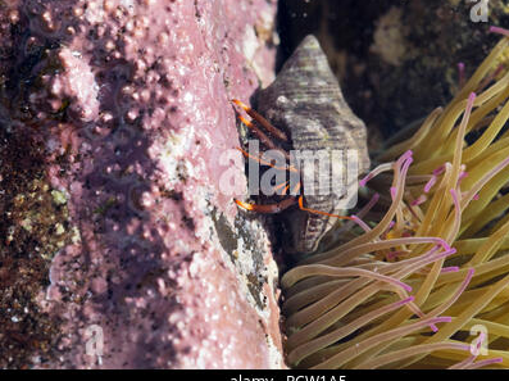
How long does the spiral snail shell measure from end to end in centimeters? Answer: roughly 4.1 centimeters
Work out how far the spiral snail shell is from the camera's viewpoint. Measure in centimeters. Answer: roughly 12.7 centimeters
